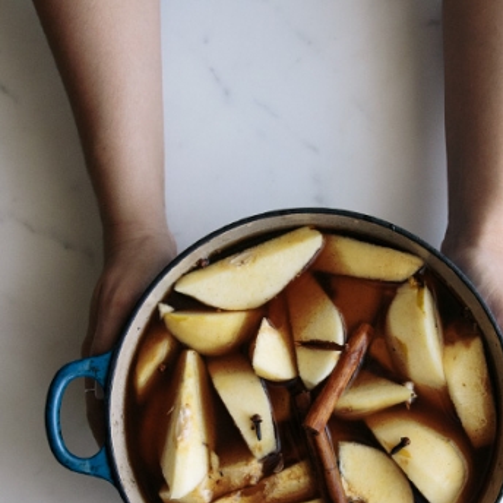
<question>Estimate the second cinnamon stick near [338, 379]'s real width, not how big it looks in the image. Report lengths in inches.</question>
<answer>0.5 inches</answer>
<question>What's the physical length of the second cinnamon stick near [338, 379] in inches?</question>
<answer>2.7 inches</answer>
<question>what is distance of the blue pot exterior near [331, 221] to the camera
Report lengths in inches.</question>
<answer>26.6 inches</answer>
<question>Estimate the real-world distance between the second cinnamon stick near [338, 379] and the blue pot exterior near [331, 221]. Report lengths in inches.</question>
<answer>3.5 inches</answer>
